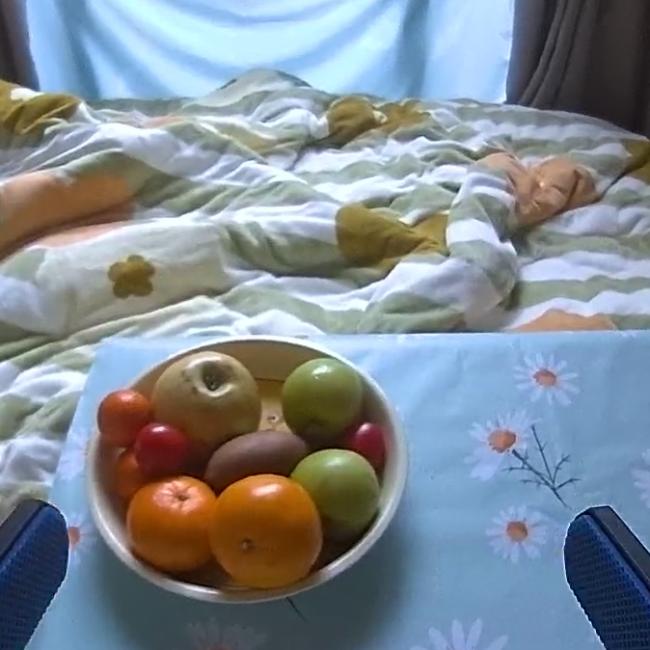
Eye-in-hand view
Question: Could you tell me the width of the orange @ (x=266, y=532)? I need it in centimetres.
Answer: 5.6 cm

Question: How far into the scene is the orange @ (x=266, y=532), counting from the camera? I need it in centimetres.
Answer: 27.8 cm

Question: Distance of the bowl @ (x=272, y=359) from the lens? I need it in centimetres.
Answer: 43.0 cm

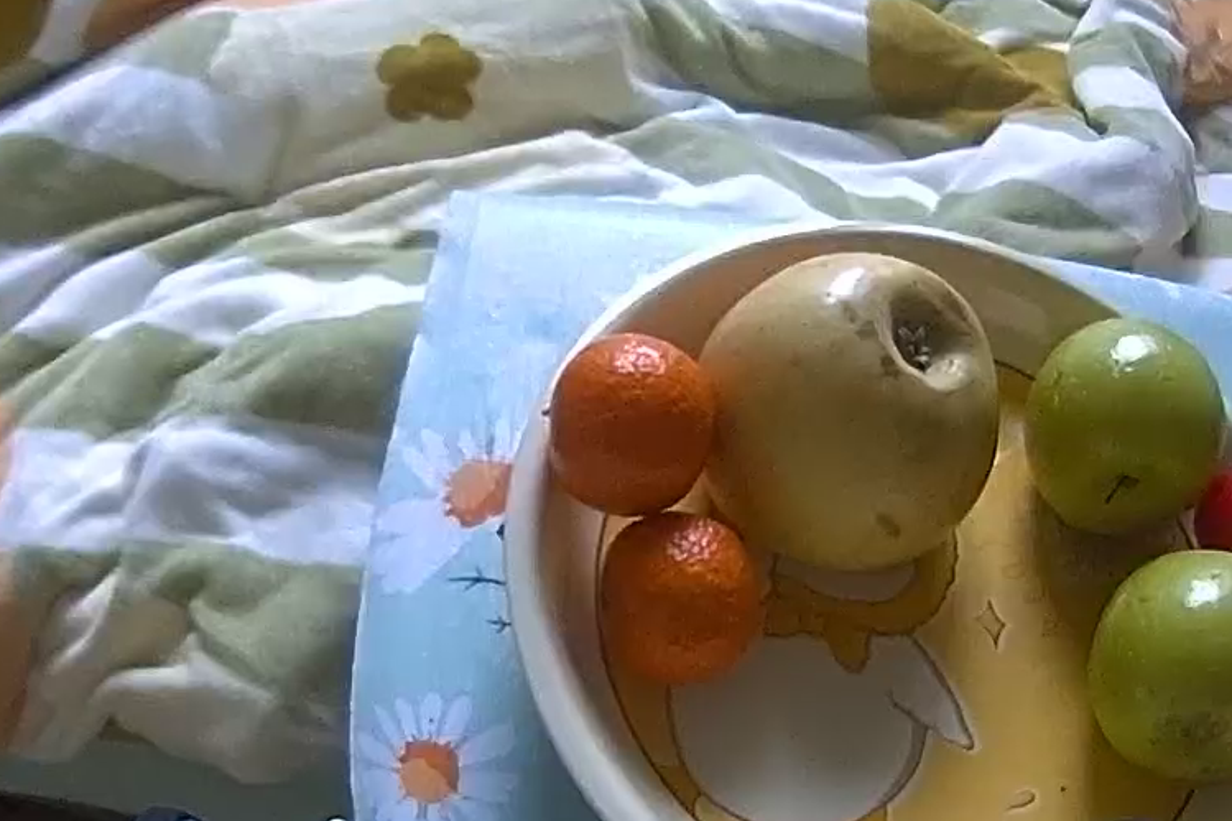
Question: Could you tell me the width of the large orange @ (x=627, y=403)? I need it in centimetres.
Answer: 3.3 cm

Question: How far into the scene is the large orange @ (x=627, y=403), counting from the camera? I need it in centimetres.
Answer: 19.9 cm

Question: Distance of the white bowl @ (x=866, y=678) from the lens? I need it in centimetres.
Answer: 22.9 cm

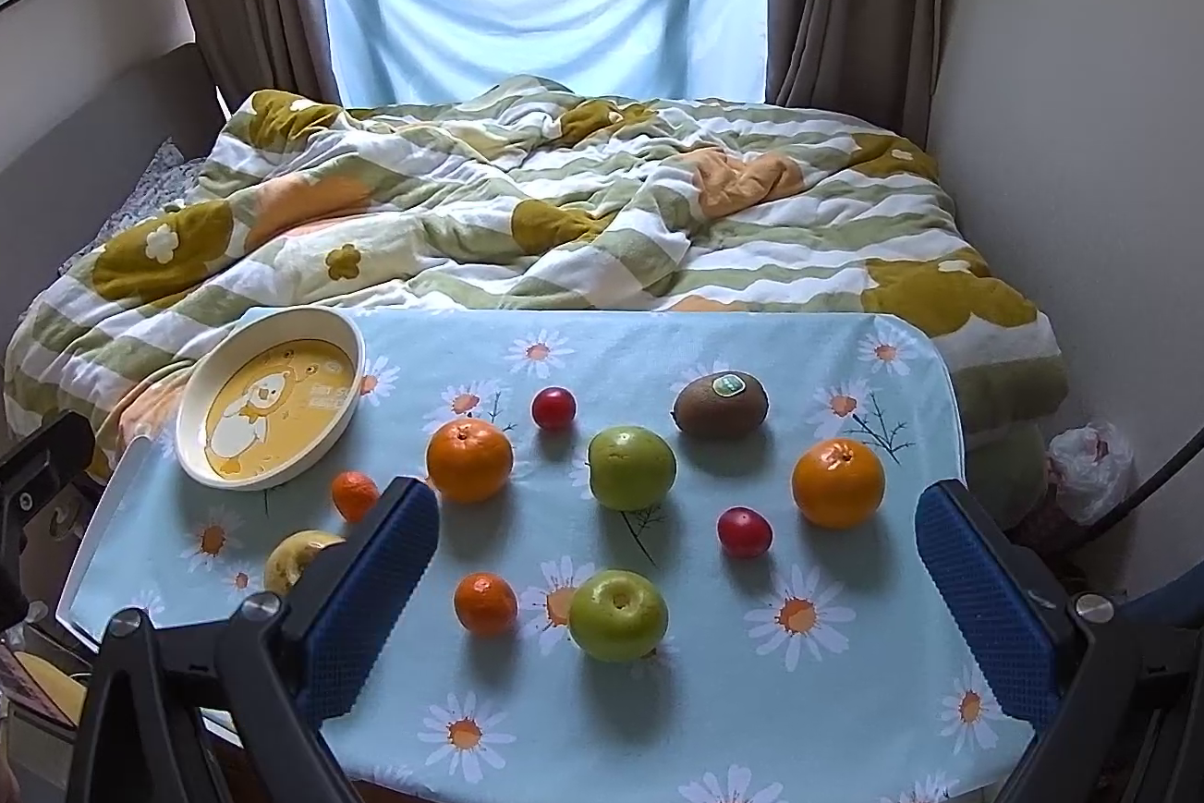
Question: Could you tell me the width of the kiwi @ (x=725, y=405)? I need it in centimetres.
Answer: 4.6 cm

Question: How far into the scene is the cream bowl @ (x=263, y=376), counting from the camera? I need it in centimetres.
Answer: 42.1 cm

Question: Distance of the small red fruit @ (x=746, y=534) from the lens? I need it in centimetres.
Answer: 31.7 cm

